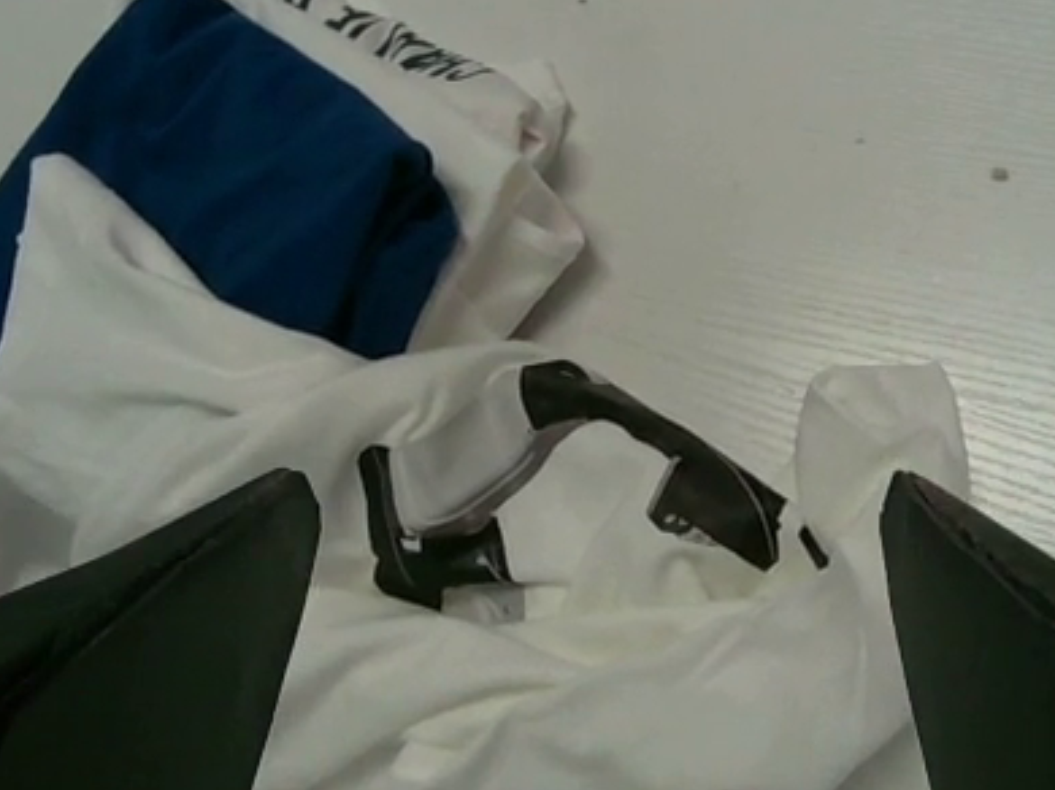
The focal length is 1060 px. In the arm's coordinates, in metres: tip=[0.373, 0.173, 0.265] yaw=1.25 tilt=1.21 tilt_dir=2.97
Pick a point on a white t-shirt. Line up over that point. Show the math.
White t-shirt: at (650, 642)
Going straight down, the gripper lands at: (875, 617)
Error right in the image ~ -0.071 m
Error up in the image ~ -0.008 m
Image right, in the arm's axes = (cos(yaw), sin(yaw)) = (cos(1.25), sin(1.25)) = (0.315, 0.949)
Image up, in the arm's axes = (-sin(yaw), cos(yaw)) = (-0.949, 0.315)
Move = error right * image right + error up * image up = -0.071 * (0.315, 0.949) + (-0.008) * (-0.949, 0.315) = (-0.015, -0.070) m
New position = tip + move = (0.373, 0.173) + (-0.015, -0.070) = (0.358, 0.103) m
Distance to move = sqrt((-0.015)**2 + (-0.070)**2) = 0.072 m
Already lined up (within 0.02 m)? 0.072 >= 0.02, so no
